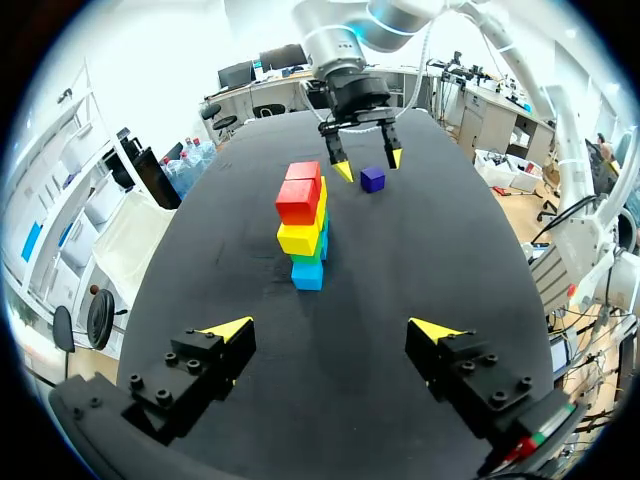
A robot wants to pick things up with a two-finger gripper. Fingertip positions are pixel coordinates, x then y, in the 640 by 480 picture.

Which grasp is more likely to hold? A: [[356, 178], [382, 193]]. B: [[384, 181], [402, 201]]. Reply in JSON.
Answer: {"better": "A", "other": "finger_hits_object"}

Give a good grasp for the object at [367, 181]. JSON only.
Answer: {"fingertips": [[351, 177], [395, 184]]}

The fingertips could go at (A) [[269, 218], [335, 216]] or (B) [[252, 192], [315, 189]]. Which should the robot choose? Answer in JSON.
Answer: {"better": "A", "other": "finger_hits_object"}

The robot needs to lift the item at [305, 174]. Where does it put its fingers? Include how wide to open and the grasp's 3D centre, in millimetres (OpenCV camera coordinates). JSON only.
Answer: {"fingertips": [[274, 198], [338, 215]], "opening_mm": 78, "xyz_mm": [-26, -39, 211]}

